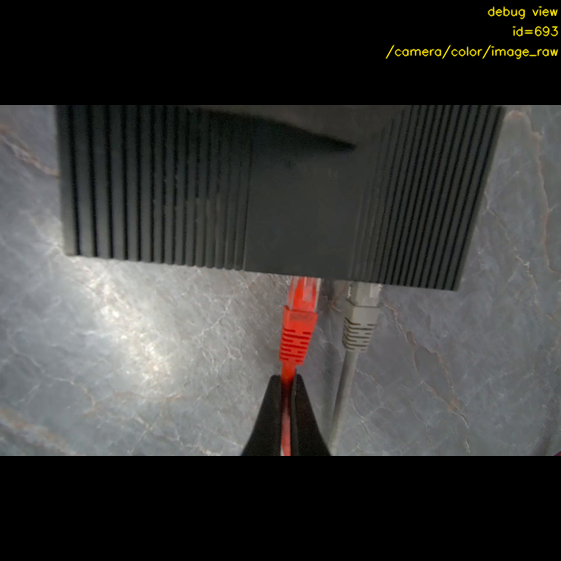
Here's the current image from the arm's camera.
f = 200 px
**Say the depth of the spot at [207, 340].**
97 millimetres

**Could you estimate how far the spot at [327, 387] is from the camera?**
115 millimetres

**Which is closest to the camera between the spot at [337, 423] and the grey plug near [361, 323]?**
the grey plug near [361, 323]

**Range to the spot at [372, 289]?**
82 millimetres

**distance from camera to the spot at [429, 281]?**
78 millimetres

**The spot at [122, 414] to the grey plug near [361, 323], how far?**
122 millimetres

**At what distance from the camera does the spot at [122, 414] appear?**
97 millimetres

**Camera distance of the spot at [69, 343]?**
87 millimetres

